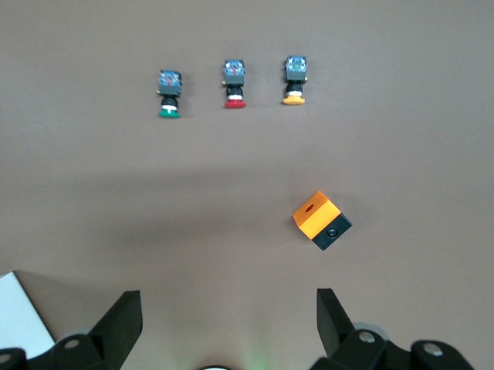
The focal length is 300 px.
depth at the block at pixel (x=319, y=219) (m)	0.518
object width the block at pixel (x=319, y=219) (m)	0.091
